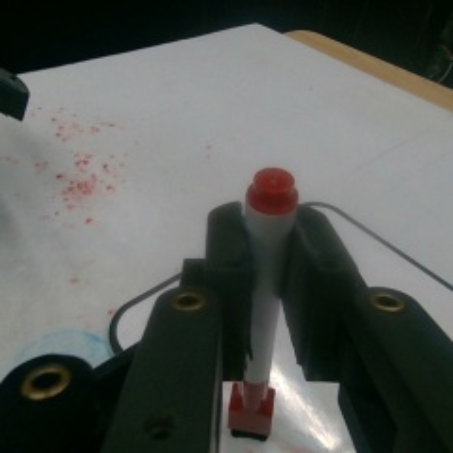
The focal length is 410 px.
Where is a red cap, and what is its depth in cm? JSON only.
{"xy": [270, 193], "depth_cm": 8.8}
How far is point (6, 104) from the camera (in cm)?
22.8
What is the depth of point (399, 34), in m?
1.472
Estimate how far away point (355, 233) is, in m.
0.249
